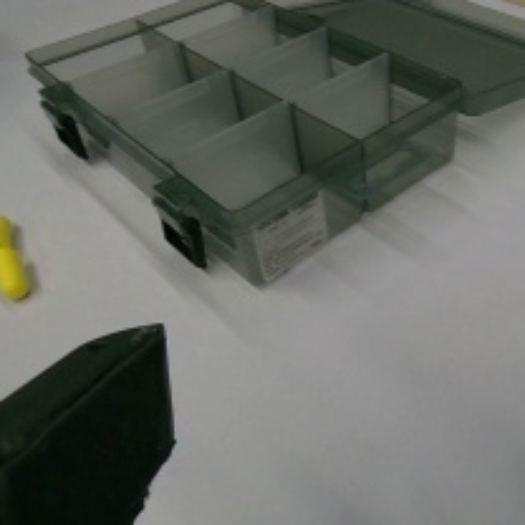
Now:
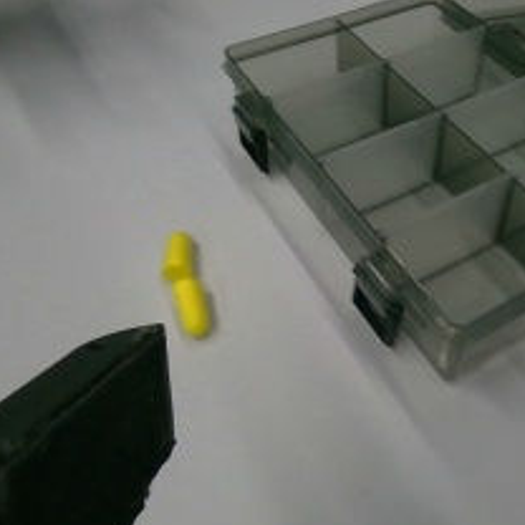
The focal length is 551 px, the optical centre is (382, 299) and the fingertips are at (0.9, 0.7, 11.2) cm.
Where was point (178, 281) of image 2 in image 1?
out of view
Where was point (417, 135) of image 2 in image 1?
[209, 92]
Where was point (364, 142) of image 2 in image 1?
[154, 100]
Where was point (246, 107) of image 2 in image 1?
[51, 98]
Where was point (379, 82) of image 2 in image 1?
[179, 61]
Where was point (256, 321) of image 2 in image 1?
[77, 278]
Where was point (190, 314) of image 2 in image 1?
[6, 278]
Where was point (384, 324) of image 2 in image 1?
[187, 244]
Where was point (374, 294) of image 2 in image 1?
[172, 217]
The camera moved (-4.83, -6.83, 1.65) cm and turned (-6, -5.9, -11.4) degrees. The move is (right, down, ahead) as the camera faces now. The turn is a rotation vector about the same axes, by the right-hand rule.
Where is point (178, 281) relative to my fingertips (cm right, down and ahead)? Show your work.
Same point in image 1: out of view, so can't triangulate
Depth ~ 23.4 cm
Right of the camera = (x - centre x) * depth / focal length = (178 - 382) * 23.4 / 551 = -8.7 cm
Down from the camera = (y - centre y) * depth / focal length = (281 - 299) * 23.4 / 551 = -0.8 cm
Offset = (right, down, depth) - fingertips = (-8.7, -0.8, 23.4) - (0.9, 0.7, 11.2) = (-9.6, -1.5, 12.2) cm
Would closing now pinch that exact spot? no
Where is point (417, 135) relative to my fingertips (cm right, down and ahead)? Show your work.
Same point in image 1: (209, 92)
Lens distortion: small
Without the rotation = (209, 92) rotated by (6, 5.9, 11.4) degrees = (313, 3)
Disparity in y = 3 - 135 = -132 px
Pixels from centre = 3 - 299 = -296 px
Depth = (focal length * move down - pixels from centre * move ahead) / disparity = (551 * (-6.83) - (-296) * 1.65) / (-132) = (-3763.33 - (-488.4)) / (-132) = -3274.93 / (-132) = 24.8 cm
Right of the camera = (x - centre x) * depth / focal length = (417 - 382) * 24.8 / 551 = 1.6 cm
Down from the camera = (y - centre y) * depth / focal length = (135 - 299) * 24.8 / 551 = -7.4 cm
Offset = (right, down, depth) - fingertips = (1.6, -7.4, 24.8) - (0.9, 0.7, 11.2) = (0.7, -8.1, 13.6) cm
Would closing now pinch that exact spot? no
